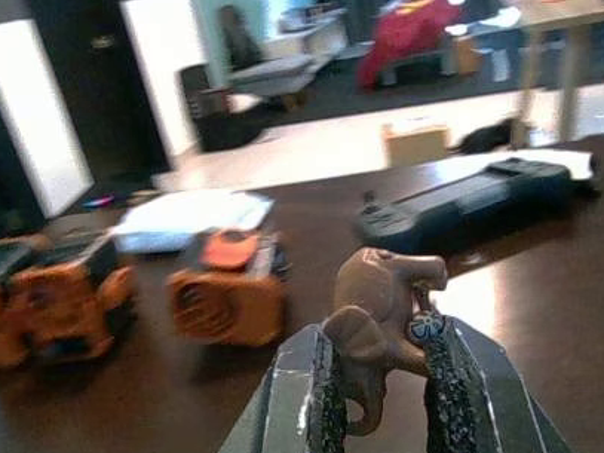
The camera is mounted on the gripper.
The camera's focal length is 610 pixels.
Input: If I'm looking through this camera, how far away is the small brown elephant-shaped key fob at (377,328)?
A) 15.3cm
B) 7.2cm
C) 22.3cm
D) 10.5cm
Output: D
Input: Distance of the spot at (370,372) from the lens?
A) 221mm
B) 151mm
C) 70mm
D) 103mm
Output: D
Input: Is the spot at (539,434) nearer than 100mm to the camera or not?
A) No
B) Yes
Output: B
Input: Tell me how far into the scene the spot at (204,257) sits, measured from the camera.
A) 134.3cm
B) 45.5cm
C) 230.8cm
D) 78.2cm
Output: B
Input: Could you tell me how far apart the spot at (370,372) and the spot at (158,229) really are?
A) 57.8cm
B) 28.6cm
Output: A
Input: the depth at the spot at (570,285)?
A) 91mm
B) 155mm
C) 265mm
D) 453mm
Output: D
